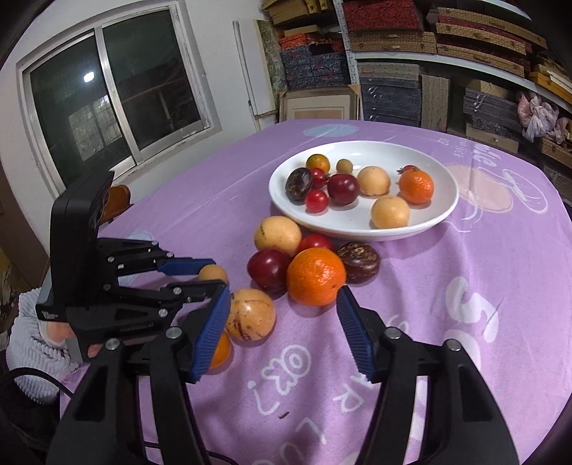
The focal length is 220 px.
(1) Which one is more distant from the lens: pixel x=344, y=342 or the plate seen at x=443, y=210? Tell me briefly.
Solution: The plate seen at x=443, y=210, I'd say.
(2) Find the distance between the orange seen at x=316, y=275 and the camera. Tell me briefly.
Solution: 6.2 inches, roughly.
(3) How far does the camera sit from pixel x=247, y=92? Tell me briefly.
Solution: It's 53.0 inches away.
(4) In this image, is pixel x=135, y=187 over 82 inches away from the camera? (Y/N)
Solution: N
(5) Which lies at a shorter distance from the camera: pixel x=331, y=149 or pixel x=320, y=304? Tell me briefly.
Solution: The nearer one is pixel x=320, y=304.
